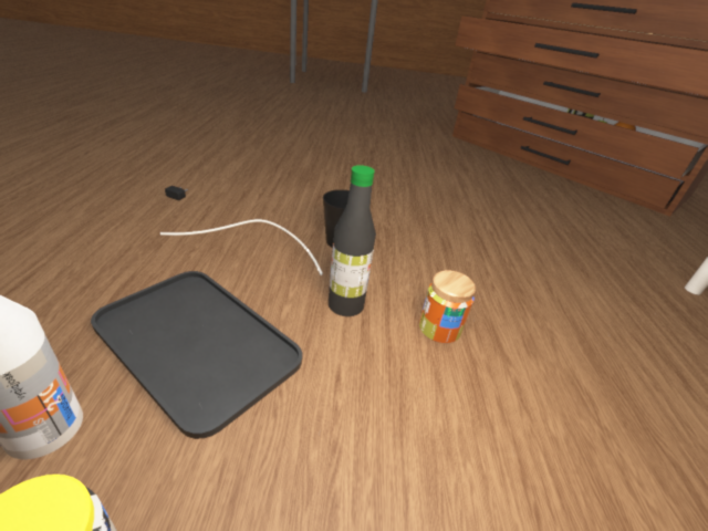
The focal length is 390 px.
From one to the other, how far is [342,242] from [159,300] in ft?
0.976

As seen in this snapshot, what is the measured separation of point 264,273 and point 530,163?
1069mm

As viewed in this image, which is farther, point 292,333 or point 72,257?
point 72,257

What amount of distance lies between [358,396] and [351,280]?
0.164 meters

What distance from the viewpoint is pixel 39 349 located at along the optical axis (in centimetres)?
35.1

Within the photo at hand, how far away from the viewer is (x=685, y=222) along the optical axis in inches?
41.93

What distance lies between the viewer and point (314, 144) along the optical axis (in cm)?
126.9

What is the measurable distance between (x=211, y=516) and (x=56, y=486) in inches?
5.76

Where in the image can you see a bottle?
(353,247)

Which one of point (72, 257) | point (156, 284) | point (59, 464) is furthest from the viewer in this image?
point (72, 257)

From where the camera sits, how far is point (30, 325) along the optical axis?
1.120ft

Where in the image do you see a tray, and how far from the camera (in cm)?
(197, 351), 51.9 cm

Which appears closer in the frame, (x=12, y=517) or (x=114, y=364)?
(x=12, y=517)

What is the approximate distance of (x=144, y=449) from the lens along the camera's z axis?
16.11 inches

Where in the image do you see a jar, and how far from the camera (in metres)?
[447,306], 0.540 metres

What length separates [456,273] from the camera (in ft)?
1.875

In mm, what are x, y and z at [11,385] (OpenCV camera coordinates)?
(-298, 104, 337)

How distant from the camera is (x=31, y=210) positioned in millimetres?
762

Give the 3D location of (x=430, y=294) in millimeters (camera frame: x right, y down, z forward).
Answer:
(110, 42, 556)

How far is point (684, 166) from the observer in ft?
3.222
